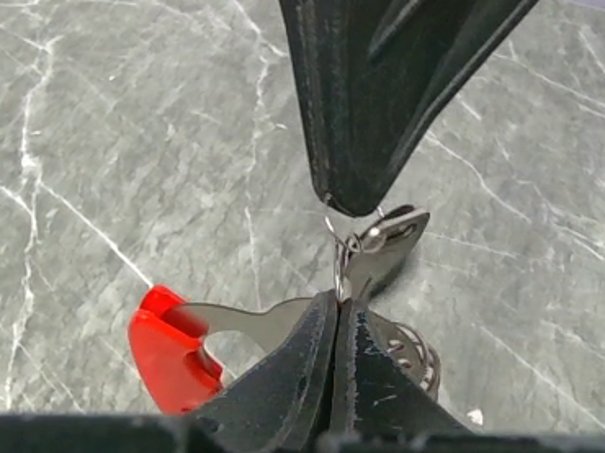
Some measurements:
Camera-wise, the surface at [136, 380] or the surface at [188, 59], which is closer? Going with the surface at [136, 380].
farther from camera: the surface at [573, 406] or the surface at [594, 38]? The surface at [594, 38] is deeper.
At what distance from the camera does the surface at [188, 5] appear? The depth is 60.5 centimeters.
